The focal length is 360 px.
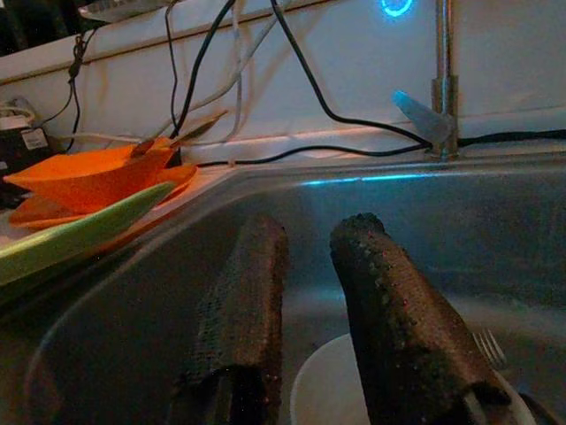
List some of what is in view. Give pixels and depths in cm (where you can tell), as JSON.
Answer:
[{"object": "sink", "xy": [530, 230], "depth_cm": 35.8}, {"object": "blue glowing ring", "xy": [397, 6]}]

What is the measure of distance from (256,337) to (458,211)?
0.375 meters

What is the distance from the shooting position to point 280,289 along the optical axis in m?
0.072

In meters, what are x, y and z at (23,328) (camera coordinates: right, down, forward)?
(-0.154, 0.071, 0.207)

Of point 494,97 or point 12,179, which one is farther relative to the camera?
point 494,97

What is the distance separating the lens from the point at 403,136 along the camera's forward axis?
45.3 cm

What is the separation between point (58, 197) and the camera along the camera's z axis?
1.220ft

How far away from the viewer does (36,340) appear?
7.91 inches

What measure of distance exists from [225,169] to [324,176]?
0.175m

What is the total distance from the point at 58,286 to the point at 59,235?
101 millimetres

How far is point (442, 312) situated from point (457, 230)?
14.19 inches

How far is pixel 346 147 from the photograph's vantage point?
48.6cm

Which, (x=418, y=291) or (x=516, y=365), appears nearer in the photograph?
(x=418, y=291)

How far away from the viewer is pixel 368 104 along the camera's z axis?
1.523 ft

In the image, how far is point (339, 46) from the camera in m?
0.451

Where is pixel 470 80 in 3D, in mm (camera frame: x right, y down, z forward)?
(224, -154, 423)

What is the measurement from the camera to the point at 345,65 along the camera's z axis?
45.5cm

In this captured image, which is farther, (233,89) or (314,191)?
(233,89)
